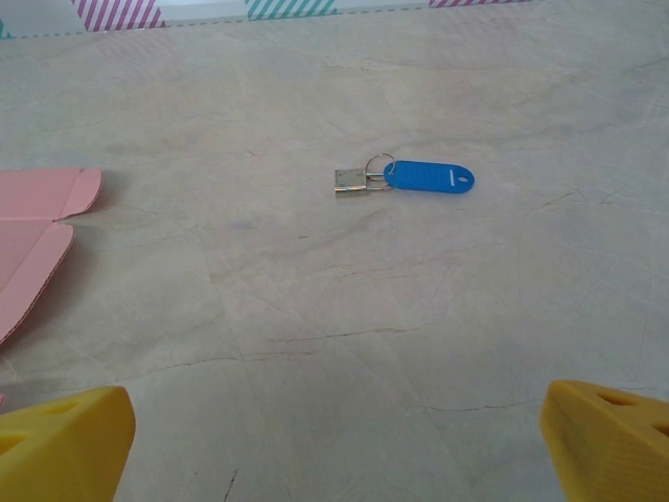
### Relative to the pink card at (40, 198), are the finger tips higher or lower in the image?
lower

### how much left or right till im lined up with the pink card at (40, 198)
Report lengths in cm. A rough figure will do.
18 cm left

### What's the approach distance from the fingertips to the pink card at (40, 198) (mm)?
170 mm

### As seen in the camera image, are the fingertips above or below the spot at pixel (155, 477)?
above

